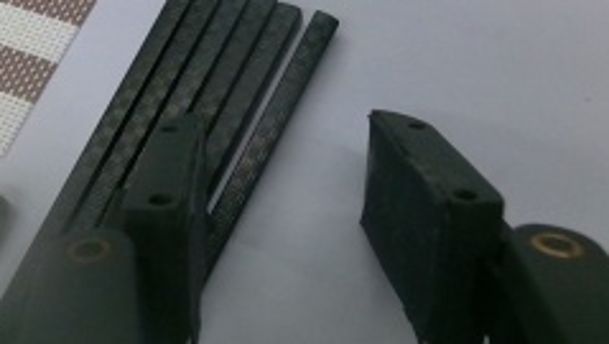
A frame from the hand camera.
The distance from the camera to the surface at (250, 47) is 12.1 centimetres.
The surface at (307, 335) lies at a distance from the surface at (228, 24) of about 6.8 centimetres.
The black chopsticks at (228, 82) sits 11.9 centimetres from the camera.
The estimated depth of the surface at (561, 49) from the camera is 12.5 centimetres.
The Euclidean distance from the black chopsticks at (228, 82) to the surface at (561, 49) measures 7.3 centimetres.
Along the camera's viewing axis, the surface at (592, 93) is 12.2 centimetres out.
Looking through the camera, the surface at (228, 24) is about 12.3 centimetres away.
